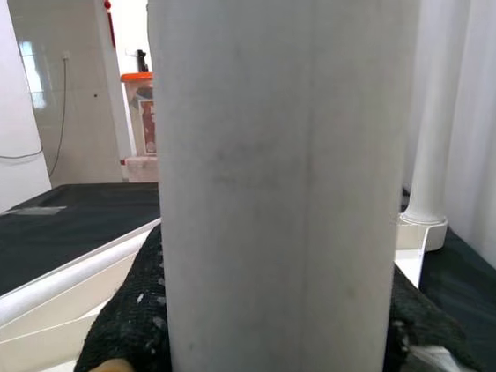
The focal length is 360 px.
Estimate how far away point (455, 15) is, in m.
0.429
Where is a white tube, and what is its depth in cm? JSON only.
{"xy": [284, 96], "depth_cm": 5.2}
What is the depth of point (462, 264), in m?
0.402
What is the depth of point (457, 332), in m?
0.063
